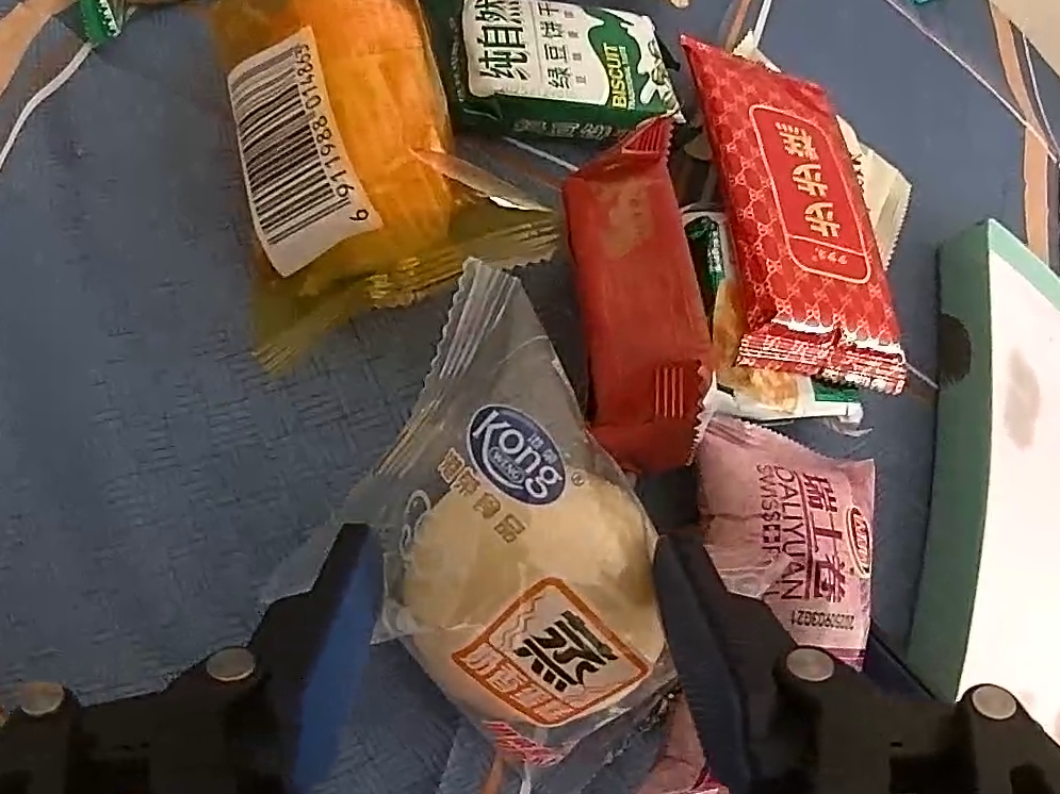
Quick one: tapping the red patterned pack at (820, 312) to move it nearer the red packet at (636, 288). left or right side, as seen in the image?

right

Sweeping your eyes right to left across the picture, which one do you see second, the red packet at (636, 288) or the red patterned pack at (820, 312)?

the red packet

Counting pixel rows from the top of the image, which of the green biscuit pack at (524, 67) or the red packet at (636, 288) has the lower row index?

the green biscuit pack

